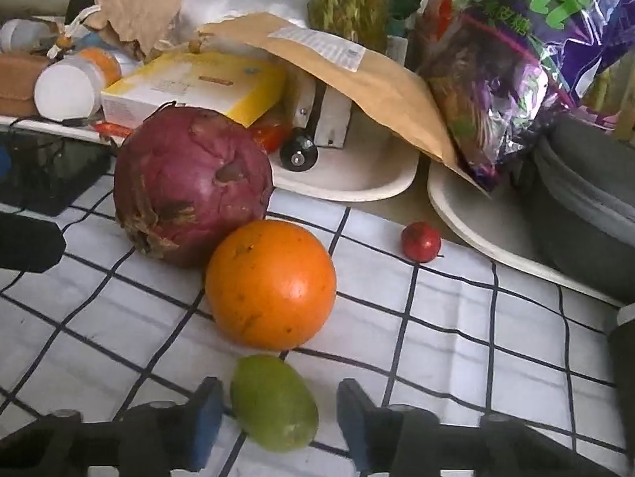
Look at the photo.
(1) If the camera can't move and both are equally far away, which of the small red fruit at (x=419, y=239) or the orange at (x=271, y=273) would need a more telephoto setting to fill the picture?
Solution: the small red fruit
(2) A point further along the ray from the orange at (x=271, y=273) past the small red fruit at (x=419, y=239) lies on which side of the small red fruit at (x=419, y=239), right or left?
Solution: right
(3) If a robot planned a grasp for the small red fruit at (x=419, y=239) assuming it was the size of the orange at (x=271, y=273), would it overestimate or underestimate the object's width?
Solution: overestimate
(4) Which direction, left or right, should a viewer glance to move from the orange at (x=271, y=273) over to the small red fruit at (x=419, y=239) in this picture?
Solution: right
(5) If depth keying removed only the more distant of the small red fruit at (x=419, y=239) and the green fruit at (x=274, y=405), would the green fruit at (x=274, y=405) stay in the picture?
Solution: yes
